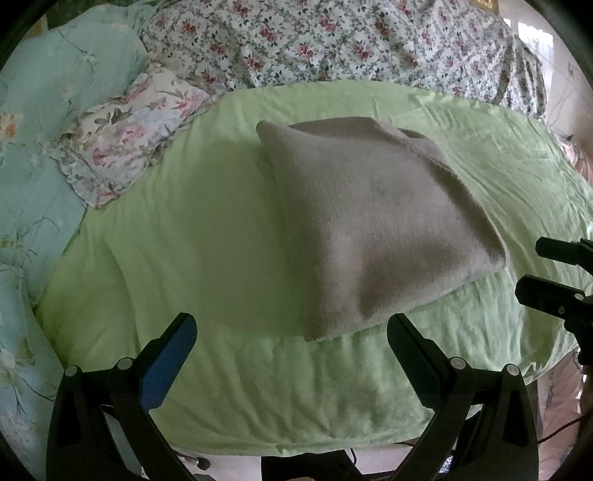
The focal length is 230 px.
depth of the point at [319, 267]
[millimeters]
172 mm.
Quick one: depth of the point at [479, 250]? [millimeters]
176 mm.
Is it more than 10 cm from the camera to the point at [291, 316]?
Yep.
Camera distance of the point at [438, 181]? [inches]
8.6 in.
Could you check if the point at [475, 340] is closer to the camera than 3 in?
Nope.
